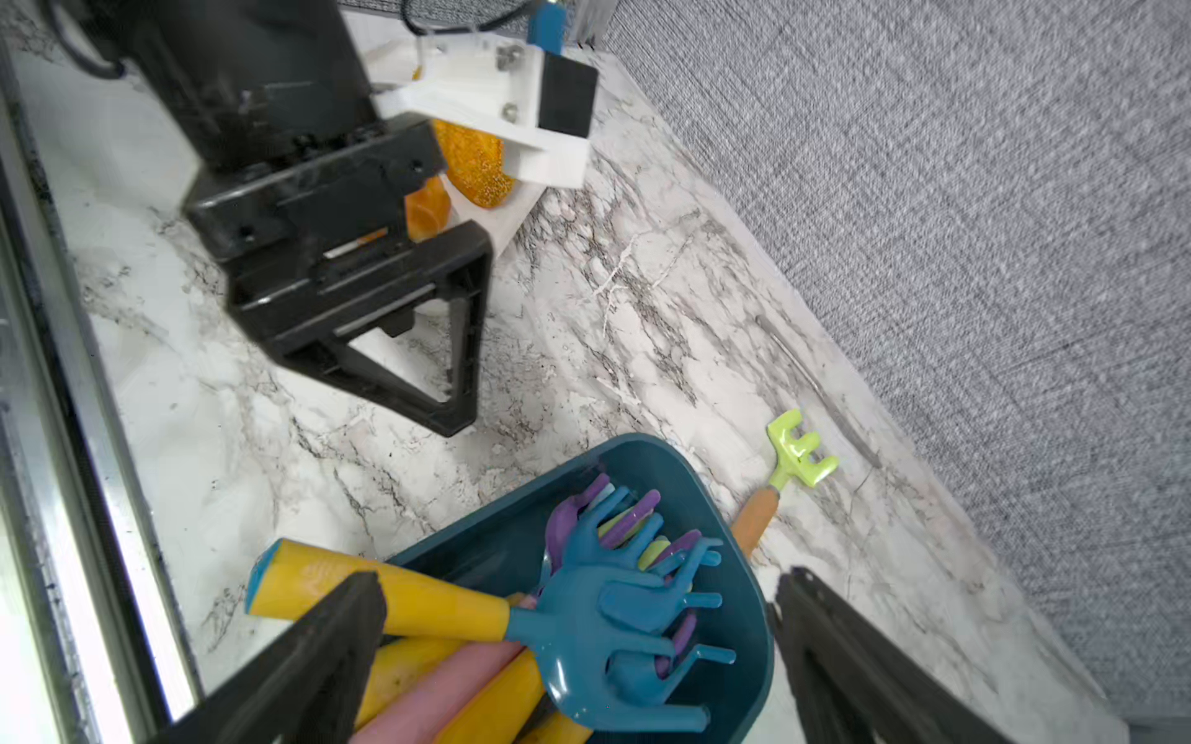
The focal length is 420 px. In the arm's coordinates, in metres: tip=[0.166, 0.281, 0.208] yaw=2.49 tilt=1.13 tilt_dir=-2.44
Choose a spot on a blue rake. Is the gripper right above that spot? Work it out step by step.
Blue rake: pixel (581, 624)
Spot straight below the gripper: (465, 637)
Gap right in the image: about 0.062 m
Gap up in the image: about 0.008 m
Image right, in the arm's axes = (cos(yaw), sin(yaw)) = (cos(2.49), sin(2.49)) = (-0.795, 0.606)
Image up, in the arm's axes = (-sin(yaw), cos(yaw)) = (-0.606, -0.795)
Move = gap right * image right + gap up * image up = 0.062 * (-0.795, 0.606) + 0.008 * (-0.606, -0.795) = (-0.054, 0.031) m
Target = tip + move = (0.166, 0.281) + (-0.054, 0.031) = (0.112, 0.312) m
Distance to move = sqrt((-0.054)^2 + 0.031^2) = 0.062 m
Lined up (within 0.02 m)? 0.062 >= 0.02, so no
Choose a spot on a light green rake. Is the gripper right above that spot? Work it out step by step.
Light green rake: pixel (795, 454)
Spot straight below the gripper: (465, 637)
Gap right in the image: about 0.333 m
Gap up in the image: about 0.171 m
Image right, in the arm's axes = (cos(yaw), sin(yaw)) = (cos(2.49), sin(2.49)) = (-0.795, 0.606)
Image up, in the arm's axes = (-sin(yaw), cos(yaw)) = (-0.606, -0.795)
Move = gap right * image right + gap up * image up = 0.333 * (-0.795, 0.606) + 0.171 * (-0.606, -0.795) = (-0.368, 0.066) m
Target = tip + move = (0.166, 0.281) + (-0.368, 0.066) = (-0.202, 0.347) m
Distance to move = sqrt((-0.368)^2 + 0.066^2) = 0.374 m
Lined up (within 0.02 m)? 0.374 >= 0.02, so no
